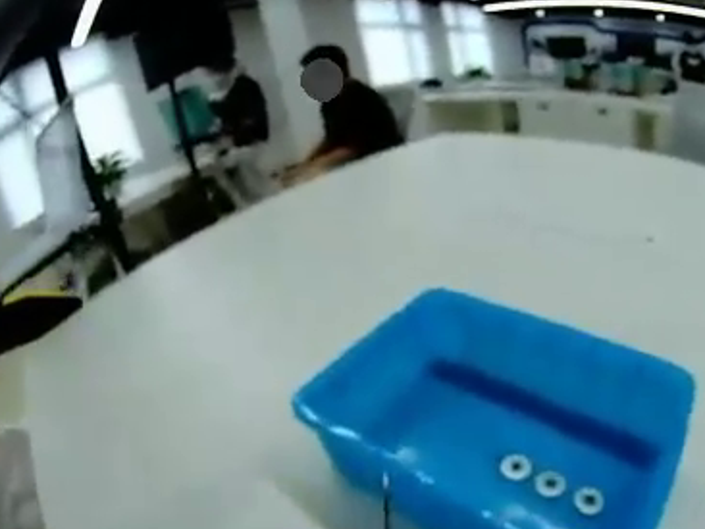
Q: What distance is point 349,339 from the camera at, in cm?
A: 32.3 centimeters.
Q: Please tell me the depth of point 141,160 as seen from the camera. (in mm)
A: 3478 millimeters.
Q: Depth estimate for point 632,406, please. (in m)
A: 0.168 meters.
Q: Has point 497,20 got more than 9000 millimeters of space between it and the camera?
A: No.
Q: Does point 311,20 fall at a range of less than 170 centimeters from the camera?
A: No.
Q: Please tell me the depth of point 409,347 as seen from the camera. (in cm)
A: 24.5 centimeters.
